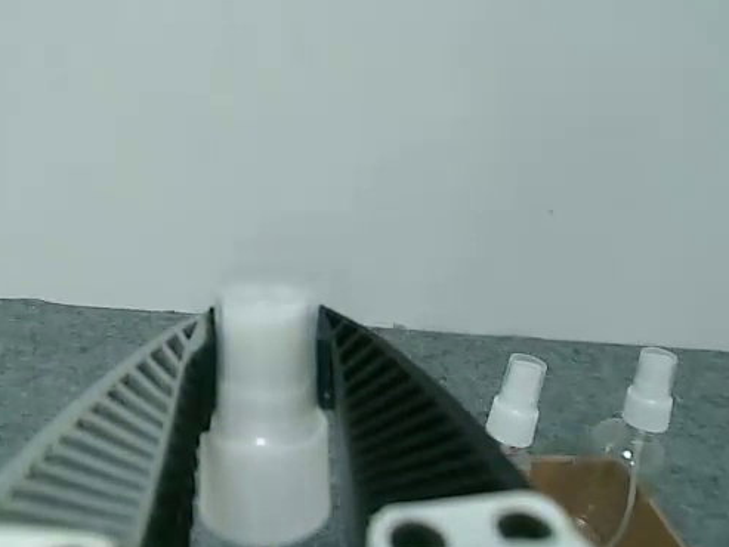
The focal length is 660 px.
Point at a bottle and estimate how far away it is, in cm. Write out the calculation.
Location: (513, 416)
Edge pixels: (491, 408), (536, 415)
Span in the image = sqrt((536 - 491)**2 + (415 - 408)**2) = 46 px
Real span ~ 2.1 cm
Depth = focal length * real span / span in the image = 660 * 2.1 / 46 = 30.1 cm
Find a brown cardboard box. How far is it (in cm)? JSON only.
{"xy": [562, 476], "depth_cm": 40.9}
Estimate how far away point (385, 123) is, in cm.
48.8
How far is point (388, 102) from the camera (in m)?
0.481
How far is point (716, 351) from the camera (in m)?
0.612
